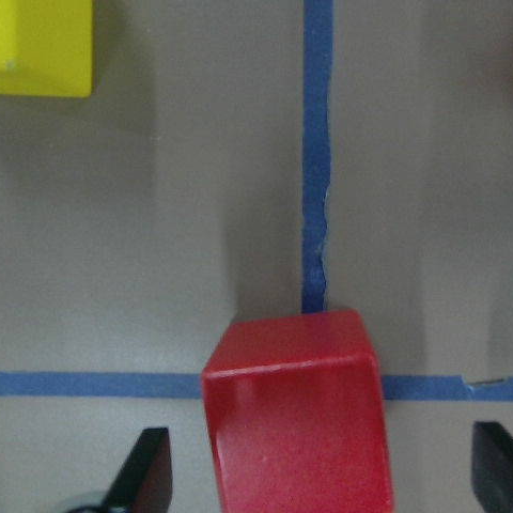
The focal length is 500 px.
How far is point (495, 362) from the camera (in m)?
0.181
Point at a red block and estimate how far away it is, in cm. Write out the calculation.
Position in the image: (292, 384)
Edges: (208, 428), (382, 409)
Apparent size = sqrt((382 - 208)**2 + (428 - 409)**2) = 175 px
True size ~ 4.8 cm
Distance = focal length * true size / apparent size = 500 * 4.8 / 175 = 13.7 cm
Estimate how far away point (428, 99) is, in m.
0.168
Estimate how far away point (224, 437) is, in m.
0.138
